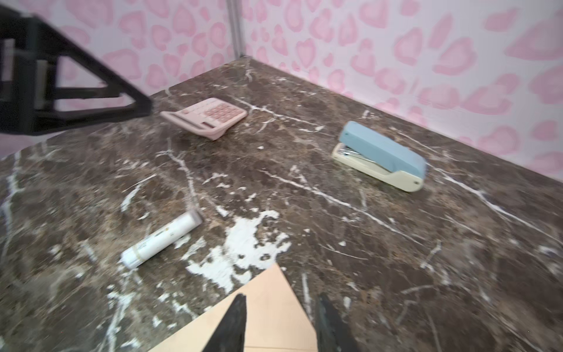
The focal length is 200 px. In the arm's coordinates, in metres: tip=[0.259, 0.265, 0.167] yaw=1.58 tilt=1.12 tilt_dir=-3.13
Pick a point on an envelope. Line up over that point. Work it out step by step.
Envelope: pixel (267, 307)
Where the gripper would land: (279, 317)
Offset right in the picture ~ -0.014 m
Offset up in the picture ~ 0.009 m
Picture right, in the arm's axes = (cos(yaw), sin(yaw)) = (cos(1.58), sin(1.58)) = (-0.009, 1.000)
Picture up, in the arm's axes = (-sin(yaw), cos(yaw)) = (-1.000, -0.009)
Move = offset right * picture right + offset up * picture up = -0.014 * (-0.009, 1.000) + 0.009 * (-1.000, -0.009) = (-0.009, -0.014) m
Target = tip + move = (0.259, 0.265) + (-0.009, -0.014) = (0.250, 0.251) m
Distance to move = sqrt((-0.009)**2 + (-0.014)**2) = 0.017 m
Already lined up (within 0.02 m)? 0.017 < 0.02, so yes
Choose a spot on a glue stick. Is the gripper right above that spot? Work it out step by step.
Glue stick: pixel (161, 240)
Where the gripper would land: (279, 317)
Offset right in the picture ~ -0.157 m
Offset up in the picture ~ 0.080 m
Picture right, in the arm's axes = (cos(yaw), sin(yaw)) = (cos(1.58), sin(1.58)) = (-0.009, 1.000)
Picture up, in the arm's axes = (-sin(yaw), cos(yaw)) = (-1.000, -0.009)
Move = offset right * picture right + offset up * picture up = -0.157 * (-0.009, 1.000) + 0.080 * (-1.000, -0.009) = (-0.079, -0.158) m
Target = tip + move = (0.259, 0.265) + (-0.079, -0.158) = (0.180, 0.107) m
Distance to move = sqrt((-0.079)**2 + (-0.158)**2) = 0.177 m
Lined up (within 0.02 m)? 0.177 >= 0.02, so no
